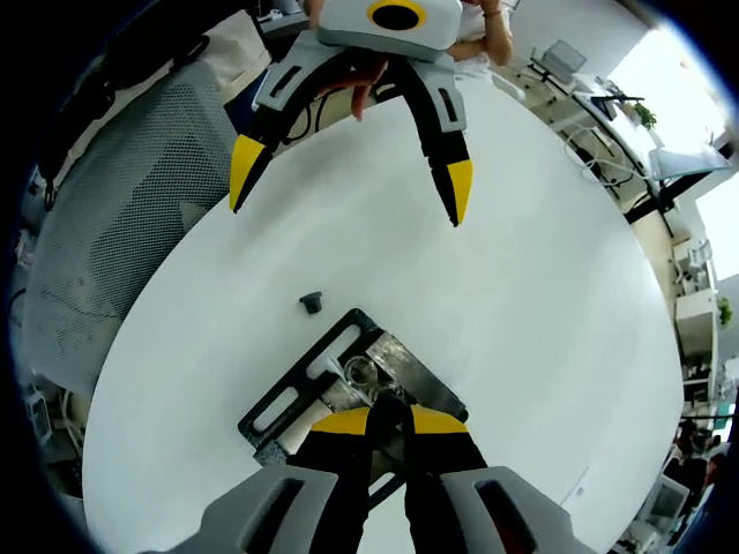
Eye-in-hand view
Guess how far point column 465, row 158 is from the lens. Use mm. Estimated at 148 mm.
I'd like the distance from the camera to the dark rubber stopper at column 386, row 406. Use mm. Close to 124 mm.
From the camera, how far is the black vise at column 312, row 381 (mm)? Roughly 179 mm.
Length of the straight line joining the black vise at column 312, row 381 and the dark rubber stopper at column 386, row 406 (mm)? About 80 mm.
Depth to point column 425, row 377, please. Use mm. It's 155 mm away.
